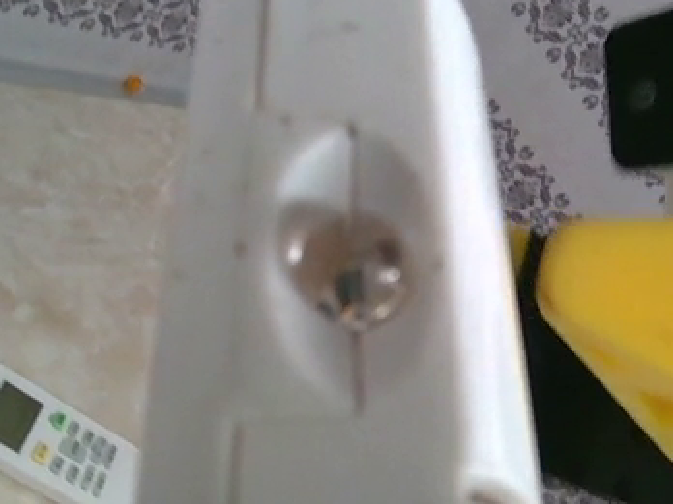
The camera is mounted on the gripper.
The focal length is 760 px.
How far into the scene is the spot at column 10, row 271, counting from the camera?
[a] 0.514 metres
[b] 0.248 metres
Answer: a
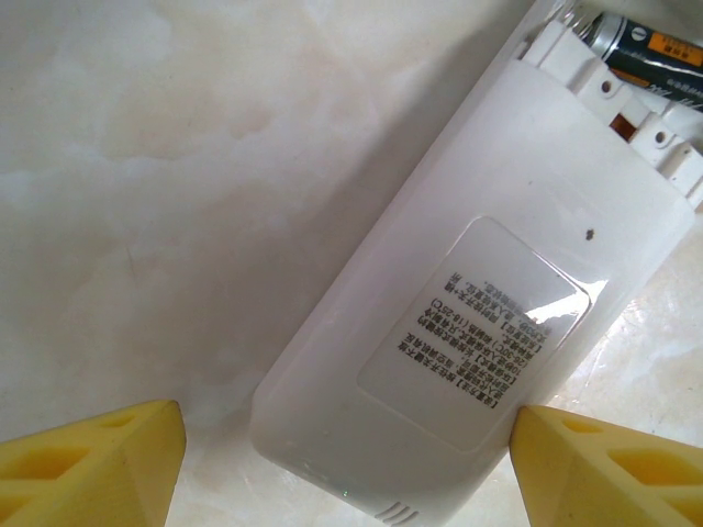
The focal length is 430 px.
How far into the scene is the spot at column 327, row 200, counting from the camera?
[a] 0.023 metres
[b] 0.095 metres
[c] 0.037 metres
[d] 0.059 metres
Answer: b
